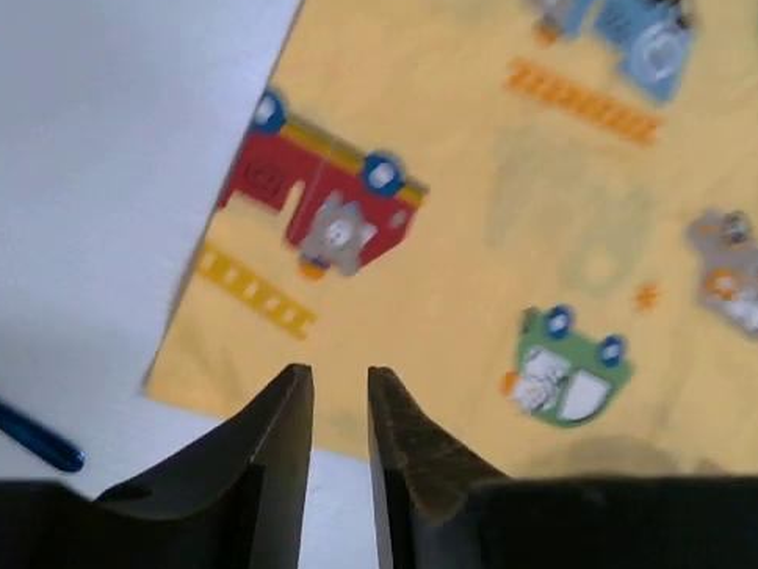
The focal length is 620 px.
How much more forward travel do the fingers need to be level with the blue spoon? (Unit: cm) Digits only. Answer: 2.4
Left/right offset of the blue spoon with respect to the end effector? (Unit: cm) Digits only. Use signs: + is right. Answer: -11.4
